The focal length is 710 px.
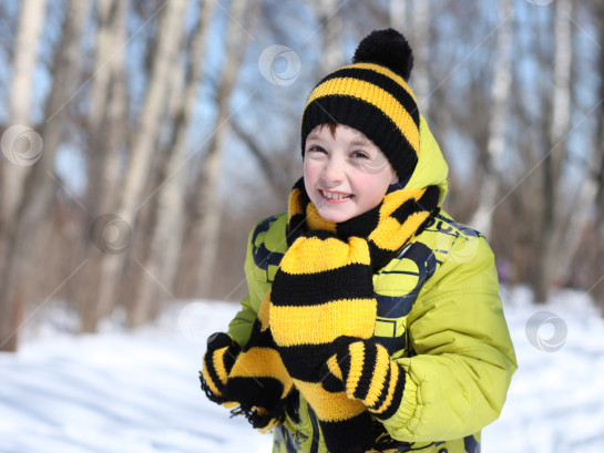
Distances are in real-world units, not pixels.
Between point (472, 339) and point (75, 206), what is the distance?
9047mm

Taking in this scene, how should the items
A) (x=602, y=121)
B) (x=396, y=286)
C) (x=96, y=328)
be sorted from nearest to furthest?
(x=396, y=286) < (x=96, y=328) < (x=602, y=121)

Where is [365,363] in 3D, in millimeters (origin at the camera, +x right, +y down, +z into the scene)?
(121, 263, 1354)

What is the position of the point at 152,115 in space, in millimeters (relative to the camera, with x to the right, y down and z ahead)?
(-1853, -1371, 8730)

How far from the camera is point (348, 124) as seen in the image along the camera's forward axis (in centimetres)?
166

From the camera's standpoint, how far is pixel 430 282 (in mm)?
1611

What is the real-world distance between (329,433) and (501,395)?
0.38m

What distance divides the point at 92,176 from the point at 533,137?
42.3ft

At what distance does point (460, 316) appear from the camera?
1.56 m

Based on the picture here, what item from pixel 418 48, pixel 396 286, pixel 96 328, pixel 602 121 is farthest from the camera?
pixel 418 48

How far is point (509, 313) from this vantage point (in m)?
12.4

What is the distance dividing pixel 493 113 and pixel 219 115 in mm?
4998

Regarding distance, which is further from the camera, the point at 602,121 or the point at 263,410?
the point at 602,121

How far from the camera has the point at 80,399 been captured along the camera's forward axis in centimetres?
448

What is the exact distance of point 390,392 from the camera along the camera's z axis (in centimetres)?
136

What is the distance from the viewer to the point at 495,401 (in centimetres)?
152

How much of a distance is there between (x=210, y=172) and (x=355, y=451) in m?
10.0

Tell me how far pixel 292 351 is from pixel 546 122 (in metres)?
13.1

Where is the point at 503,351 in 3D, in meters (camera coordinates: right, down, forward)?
(0.45, 0.28, 1.60)

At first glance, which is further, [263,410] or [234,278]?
[234,278]

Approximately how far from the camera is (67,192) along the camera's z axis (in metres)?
9.47

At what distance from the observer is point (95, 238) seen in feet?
27.6

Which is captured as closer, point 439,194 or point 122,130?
point 439,194
